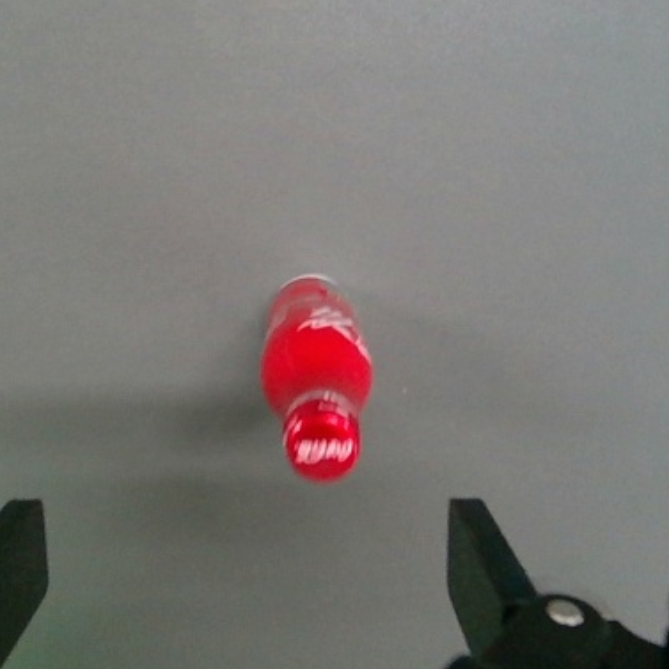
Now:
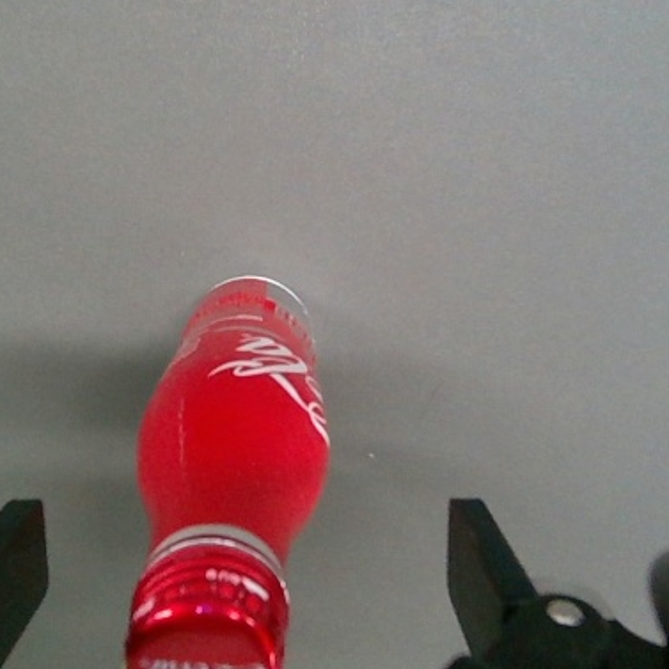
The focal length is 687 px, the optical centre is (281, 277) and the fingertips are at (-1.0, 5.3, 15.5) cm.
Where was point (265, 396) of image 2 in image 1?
[331, 337]
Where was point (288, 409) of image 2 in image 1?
[345, 343]
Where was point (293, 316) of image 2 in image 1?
[340, 297]
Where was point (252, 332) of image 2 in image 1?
[317, 306]
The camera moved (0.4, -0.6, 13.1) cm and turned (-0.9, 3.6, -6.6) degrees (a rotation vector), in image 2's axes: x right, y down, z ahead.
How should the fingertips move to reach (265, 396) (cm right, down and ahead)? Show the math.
In image 1: (331, 337)
Lens distortion: small
Corrected for the turn = (331, 337) rotated by (0.9, -3.6, 6.6) degrees = (281, 329)
Parallax in y = 329 − 396 = -67 px
Pixels from centre = 329 − 277 = 52 px
Depth = (focal length × move down − pixels from centre × move ahead) ÷ parallax = (687 × (-0.6) − 52 × 13.1) ÷ (-67) = (-412.2 − 681.2) ÷ (-67) = -1093.4 ÷ (-67) = 16.3 cm
Right of the camera = (x − centre x) × depth ÷ focal length = (265 − 281) × 16.3 ÷ 687 = -0.4 cm
Down from the camera = (y − centre y) × depth ÷ focal length = (396 − 277) × 16.3 ÷ 687 = 2.8 cm
Offset = (right, down, depth) − fingertips = (-0.4, 2.8, 16.3) − (-1.0, 5.3, 15.5) = (0.6, -2.5, 0.8) cm
Would closing now pinch that exact spot? no
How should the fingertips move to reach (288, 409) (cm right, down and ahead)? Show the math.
In image 1: (345, 343)
Lens distortion: small
Corrected for the turn = (345, 343) rotated by (0.9, -3.6, 6.6) degrees = (294, 336)
Parallax in y = 336 − 409 = -73 px
Pixels from centre = 336 − 277 = 59 px
Depth = (focal length × move down − pixels from centre × move ahead) ÷ parallax = (687 × (-0.6) − 59 × 13.1) ÷ (-73) = (-412.2 − 772.9) ÷ (-73) = -1185.1 ÷ (-73) = 16.2 cm
Right of the camera = (x − centre x) × depth ÷ focal length = (288 − 281) × 16.2 ÷ 687 = 0.2 cm
Down from the camera = (y − centre y) × depth ÷ focal length = (409 − 277) × 16.2 ÷ 687 = 3.1 cm
Offset = (right, down, depth) − fingertips = (0.2, 3.1, 16.2) − (-1.0, 5.3, 15.5) = (1.2, -2.2, 0.7) cm
Would closing now pinch that exact spot? no
